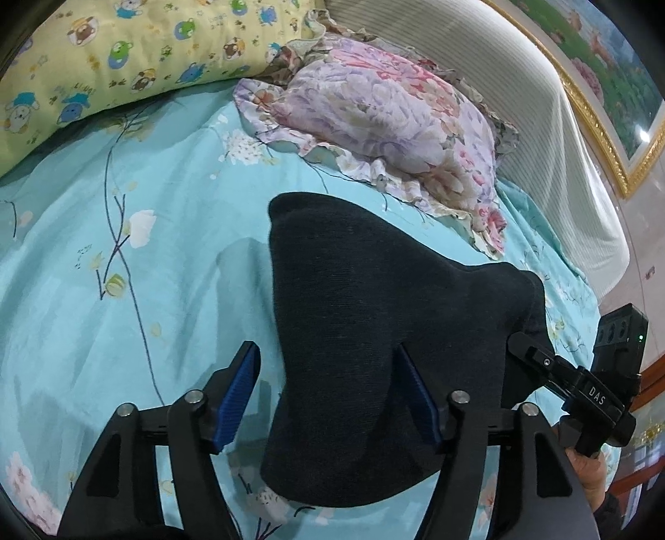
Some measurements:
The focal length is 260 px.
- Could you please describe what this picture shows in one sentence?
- A folded black cloth lies on a light blue floral sheet with pillows behind it, while black gripper jaws reach in from the bottom and a hand holds another black device at the right.
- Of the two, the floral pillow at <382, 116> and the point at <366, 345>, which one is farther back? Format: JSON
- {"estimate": "floral pillow"}
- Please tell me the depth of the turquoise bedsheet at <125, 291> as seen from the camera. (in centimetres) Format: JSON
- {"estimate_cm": 11.8}
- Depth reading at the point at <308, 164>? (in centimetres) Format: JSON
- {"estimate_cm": 25.6}
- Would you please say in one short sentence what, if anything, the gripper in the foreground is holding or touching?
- One of its fingers appears to be touching the black cloth, but its jaws are open and not gripping it.
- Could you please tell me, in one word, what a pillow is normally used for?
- Sleeping
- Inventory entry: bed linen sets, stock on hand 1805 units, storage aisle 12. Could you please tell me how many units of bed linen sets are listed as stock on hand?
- 1805 units
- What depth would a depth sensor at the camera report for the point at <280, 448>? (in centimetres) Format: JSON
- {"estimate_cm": 8.6}
